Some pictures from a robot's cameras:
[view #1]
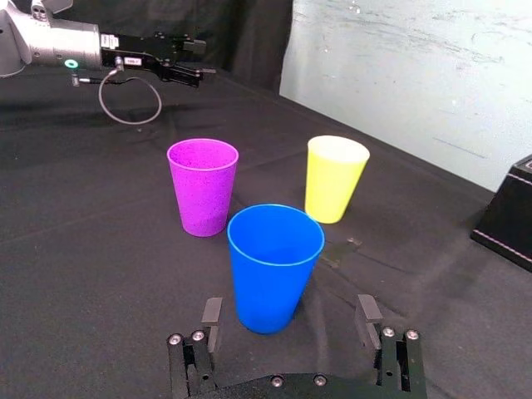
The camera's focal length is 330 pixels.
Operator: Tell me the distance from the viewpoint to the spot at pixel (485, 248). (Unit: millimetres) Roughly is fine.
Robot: 360 mm.
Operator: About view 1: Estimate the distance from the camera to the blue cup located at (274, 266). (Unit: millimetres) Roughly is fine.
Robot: 189 mm.
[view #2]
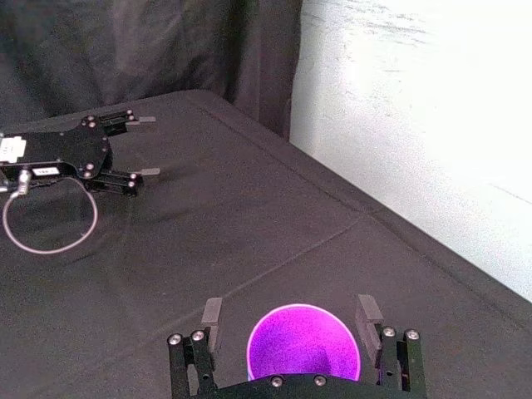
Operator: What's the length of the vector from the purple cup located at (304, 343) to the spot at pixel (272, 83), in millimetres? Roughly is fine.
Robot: 700 mm.
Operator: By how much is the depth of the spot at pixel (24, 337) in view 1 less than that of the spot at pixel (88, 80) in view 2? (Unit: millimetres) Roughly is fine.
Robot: 475 mm.
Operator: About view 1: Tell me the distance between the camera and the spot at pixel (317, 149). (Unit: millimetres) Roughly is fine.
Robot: 351 mm.
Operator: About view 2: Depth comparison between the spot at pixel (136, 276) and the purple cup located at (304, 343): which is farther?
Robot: The spot at pixel (136, 276).
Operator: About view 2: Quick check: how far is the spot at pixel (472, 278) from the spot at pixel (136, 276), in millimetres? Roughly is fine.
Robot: 367 mm.
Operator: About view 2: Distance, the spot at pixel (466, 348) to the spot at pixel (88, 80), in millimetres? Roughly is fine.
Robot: 800 mm.
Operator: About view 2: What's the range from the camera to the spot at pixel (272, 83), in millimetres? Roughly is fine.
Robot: 816 mm.
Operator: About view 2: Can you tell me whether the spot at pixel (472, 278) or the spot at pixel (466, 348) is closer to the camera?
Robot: The spot at pixel (466, 348).
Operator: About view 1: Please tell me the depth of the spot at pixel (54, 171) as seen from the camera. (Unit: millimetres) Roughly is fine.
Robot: 395 mm.
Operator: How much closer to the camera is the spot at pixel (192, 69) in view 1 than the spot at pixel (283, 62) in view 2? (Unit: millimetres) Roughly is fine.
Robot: 314 mm.
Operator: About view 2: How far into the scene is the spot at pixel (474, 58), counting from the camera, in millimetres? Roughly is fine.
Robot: 531 mm.
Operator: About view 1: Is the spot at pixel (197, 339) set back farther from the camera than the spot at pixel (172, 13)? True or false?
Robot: False.
